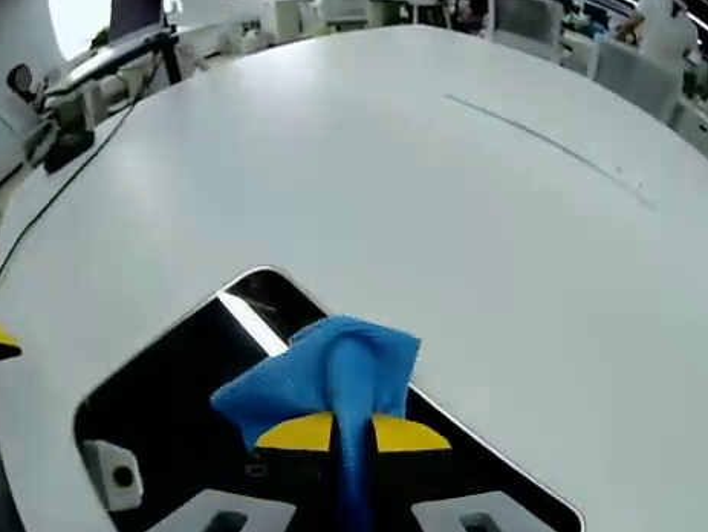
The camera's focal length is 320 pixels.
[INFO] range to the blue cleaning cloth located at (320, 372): 119 millimeters.
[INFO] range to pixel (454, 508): 52 millimeters.
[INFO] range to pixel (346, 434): 99 millimeters.
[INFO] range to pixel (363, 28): 2686 millimeters.
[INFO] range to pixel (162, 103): 414 millimeters.
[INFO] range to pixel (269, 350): 148 millimeters.
